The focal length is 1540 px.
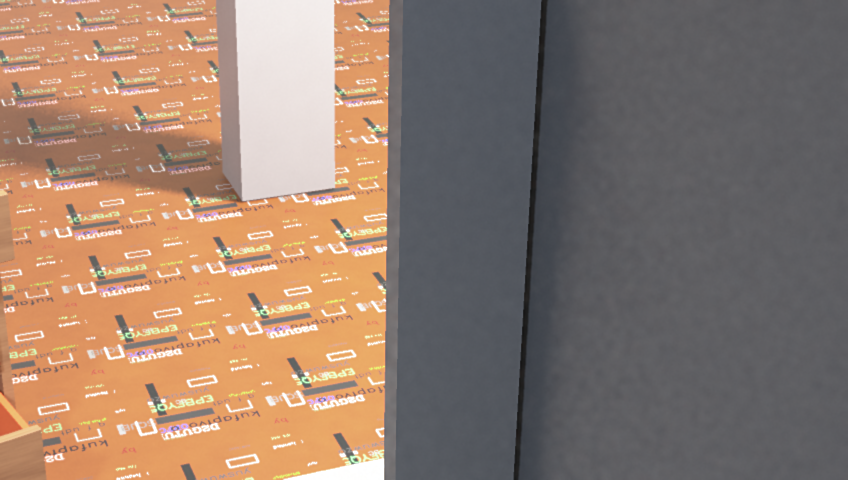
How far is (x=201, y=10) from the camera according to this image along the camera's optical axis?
3738 millimetres

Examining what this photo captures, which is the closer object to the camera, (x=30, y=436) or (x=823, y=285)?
(x=823, y=285)

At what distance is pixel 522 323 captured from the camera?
0.319 m

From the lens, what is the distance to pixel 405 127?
28.7 cm

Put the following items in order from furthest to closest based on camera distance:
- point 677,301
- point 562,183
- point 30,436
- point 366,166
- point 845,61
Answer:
point 366,166 → point 30,436 → point 562,183 → point 677,301 → point 845,61

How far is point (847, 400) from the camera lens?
0.121 m

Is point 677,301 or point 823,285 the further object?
point 677,301

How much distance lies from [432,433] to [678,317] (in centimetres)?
14.6

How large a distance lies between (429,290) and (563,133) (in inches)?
2.13

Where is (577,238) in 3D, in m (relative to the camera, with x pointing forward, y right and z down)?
(0.249, 0.025, 0.000)

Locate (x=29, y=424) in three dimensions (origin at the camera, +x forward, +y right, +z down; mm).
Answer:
(2122, -545, 255)

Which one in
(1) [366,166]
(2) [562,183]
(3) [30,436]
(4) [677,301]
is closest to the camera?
(4) [677,301]

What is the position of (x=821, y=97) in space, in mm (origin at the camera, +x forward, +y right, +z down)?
(127, 33, -12)

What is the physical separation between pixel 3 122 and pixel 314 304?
3.235 ft

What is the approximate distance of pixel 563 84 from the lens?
26.2 cm

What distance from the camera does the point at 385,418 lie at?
0.373 metres

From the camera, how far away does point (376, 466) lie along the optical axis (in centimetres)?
61.3

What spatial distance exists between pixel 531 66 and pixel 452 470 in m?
0.091

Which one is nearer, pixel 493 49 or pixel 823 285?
pixel 823 285

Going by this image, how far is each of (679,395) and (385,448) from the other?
0.665 feet

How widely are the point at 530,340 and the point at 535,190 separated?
31 millimetres

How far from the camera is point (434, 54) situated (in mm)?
281

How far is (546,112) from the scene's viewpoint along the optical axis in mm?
283
